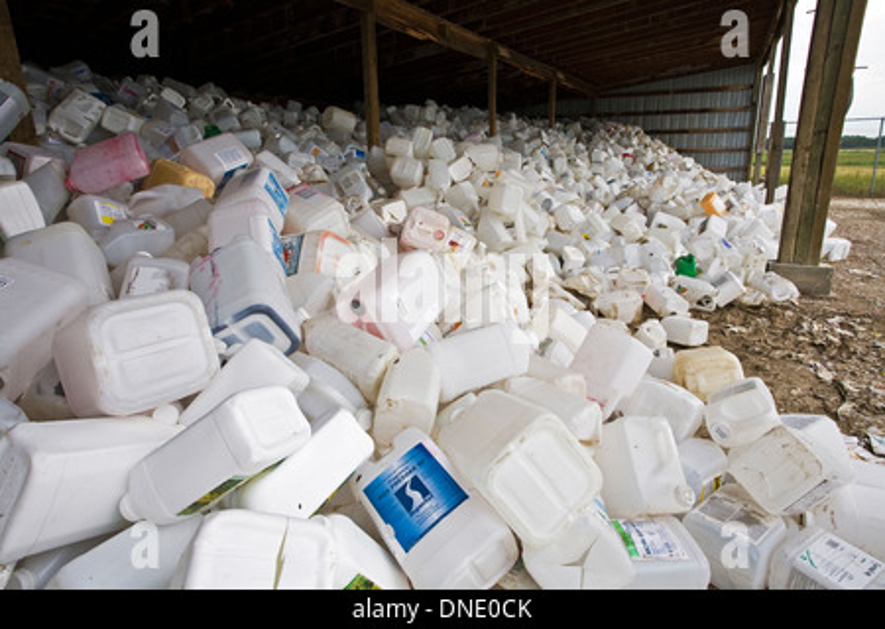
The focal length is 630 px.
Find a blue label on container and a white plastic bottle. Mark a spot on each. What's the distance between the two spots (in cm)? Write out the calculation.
Blue label on container: at (413, 496), depth ≈ 108.1 cm
White plastic bottle: at (215, 455), depth ≈ 91.1 cm
Offset across the image ≈ 29.8 cm
Depth offset = 108.1 - 91.1 = 17.0 cm
Distance = √(offset across the image² + depth offset²) = √(29.8² + 17.0²) = 34.3 cm
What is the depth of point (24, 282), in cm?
124.4
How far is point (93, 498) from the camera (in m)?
0.96
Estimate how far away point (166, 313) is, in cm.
112.0
